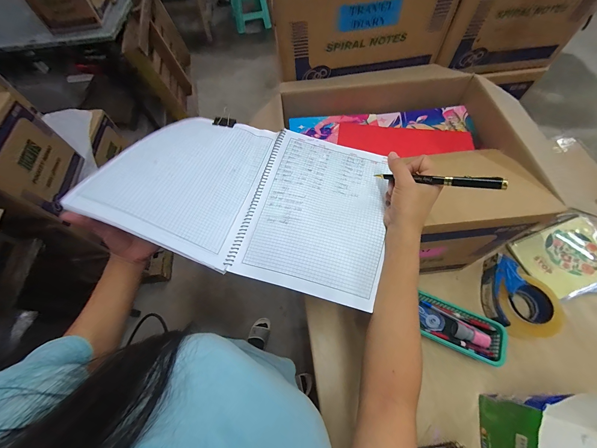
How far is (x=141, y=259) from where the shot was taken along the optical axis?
0.415m

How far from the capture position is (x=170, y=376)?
0.209 m

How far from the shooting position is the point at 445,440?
0.492 metres

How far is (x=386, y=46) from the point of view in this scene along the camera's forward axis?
65.3 centimetres

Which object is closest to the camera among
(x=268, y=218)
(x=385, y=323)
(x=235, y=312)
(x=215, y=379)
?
(x=215, y=379)

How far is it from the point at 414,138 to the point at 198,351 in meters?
0.568

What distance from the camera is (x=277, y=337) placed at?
167.1 cm

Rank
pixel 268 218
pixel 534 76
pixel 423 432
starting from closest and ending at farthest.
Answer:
pixel 268 218
pixel 423 432
pixel 534 76

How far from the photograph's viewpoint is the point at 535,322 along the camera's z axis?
0.567m

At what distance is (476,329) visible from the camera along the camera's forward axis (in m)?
0.546

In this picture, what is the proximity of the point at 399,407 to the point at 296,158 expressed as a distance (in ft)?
1.213

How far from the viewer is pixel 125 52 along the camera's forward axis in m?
1.955

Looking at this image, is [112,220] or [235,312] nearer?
[112,220]

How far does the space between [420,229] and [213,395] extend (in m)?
0.289

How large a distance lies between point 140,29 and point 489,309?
8.860 ft

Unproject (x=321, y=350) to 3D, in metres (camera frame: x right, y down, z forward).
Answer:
(0.053, 0.295, 0.600)

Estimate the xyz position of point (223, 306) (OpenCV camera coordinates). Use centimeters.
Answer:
(-53.7, 58.6, 182.7)

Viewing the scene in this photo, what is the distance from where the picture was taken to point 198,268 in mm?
1791

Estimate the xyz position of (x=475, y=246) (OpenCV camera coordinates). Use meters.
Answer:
(0.348, 0.044, 0.503)

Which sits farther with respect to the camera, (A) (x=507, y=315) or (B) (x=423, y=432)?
(A) (x=507, y=315)

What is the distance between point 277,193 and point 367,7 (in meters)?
0.514

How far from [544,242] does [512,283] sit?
0.670 ft

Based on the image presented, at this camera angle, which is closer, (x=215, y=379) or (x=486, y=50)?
(x=215, y=379)
